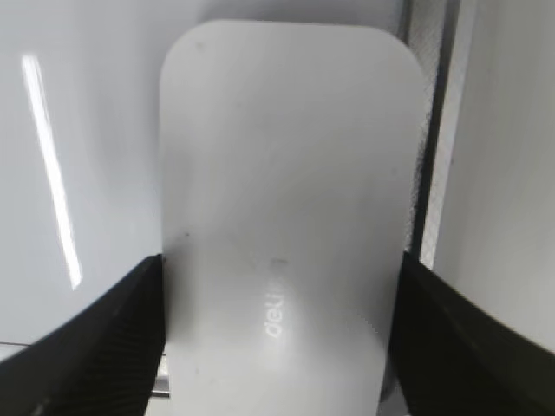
**Give a pixel on an eraser, and its distance along the optical axis in inches. Write missing for anything that's not in the picture.**
column 286, row 225, 4.2 inches

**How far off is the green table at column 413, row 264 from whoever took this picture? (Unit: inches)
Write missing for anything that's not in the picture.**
missing

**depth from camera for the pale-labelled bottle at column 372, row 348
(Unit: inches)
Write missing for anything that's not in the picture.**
missing

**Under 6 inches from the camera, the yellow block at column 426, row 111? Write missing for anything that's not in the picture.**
missing

**How far away from the viewer does the spot at pixel column 362, row 80 sit? (Unit: inches)**
3.8 inches

**The spot at pixel column 244, row 156 from the spot at pixel column 228, row 196, distance? (Unit: inches)**
0.4 inches

